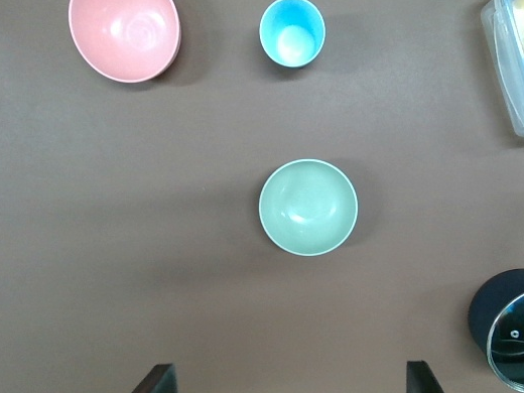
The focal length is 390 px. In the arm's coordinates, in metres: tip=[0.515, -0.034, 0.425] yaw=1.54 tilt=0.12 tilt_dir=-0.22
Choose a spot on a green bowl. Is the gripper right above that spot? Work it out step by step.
Green bowl: pixel (308, 206)
Going straight down, the gripper lands at: (315, 199)
Offset right in the picture ≈ -0.010 m
Offset up in the picture ≈ -0.009 m
Picture right, in the arm's axes = (cos(yaw), sin(yaw)) = (cos(1.54), sin(1.54)) = (0.031, 1.000)
Picture up, in the arm's axes = (-sin(yaw), cos(yaw)) = (-1.000, 0.031)
Move = offset right · picture right + offset up · picture up = -0.010 · (0.031, 1.000) + (-0.009) · (-1.000, 0.031) = (0.009, -0.010) m
Target = tip + move = (0.515, -0.034) + (0.009, -0.010) = (0.524, -0.044) m
Distance to move = √(0.009² + (-0.010)²) = 0.013 m
Lined up (within 0.02 m)? 0.013 < 0.02, so yes
